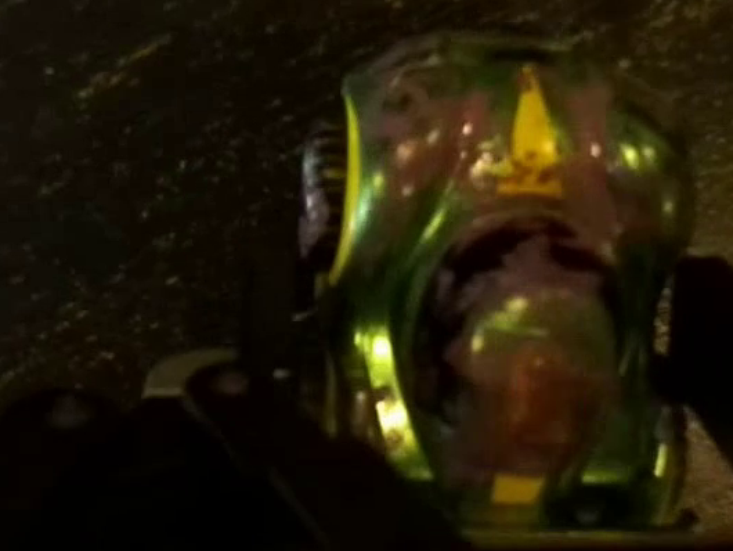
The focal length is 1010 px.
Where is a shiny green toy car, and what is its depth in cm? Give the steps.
Position in the image: (495, 193)
Endpoints: (315, 277), (662, 289)
Span in pixels = √((662 - 315)² + (289 - 277)²) = 347 px
Physical span ≈ 5.0 cm
Distance from the camera = focal length × physical span / span in pixels = 1010 × 5.0 / 347 = 14.6 cm
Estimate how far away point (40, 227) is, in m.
0.203
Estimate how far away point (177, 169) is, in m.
0.200
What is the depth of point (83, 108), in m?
0.198
